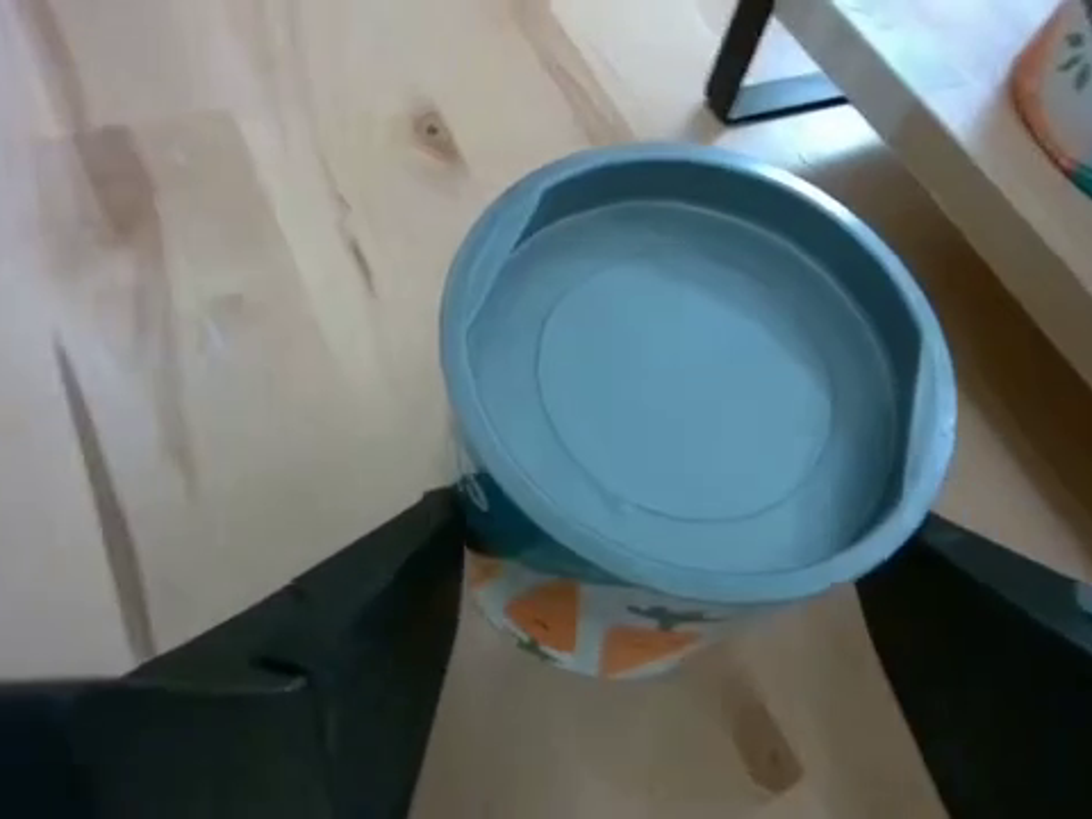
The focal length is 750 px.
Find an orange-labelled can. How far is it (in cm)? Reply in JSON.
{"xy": [692, 433], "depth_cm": 8.8}
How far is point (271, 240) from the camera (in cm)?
15.3
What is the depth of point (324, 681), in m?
0.063
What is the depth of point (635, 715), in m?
0.122
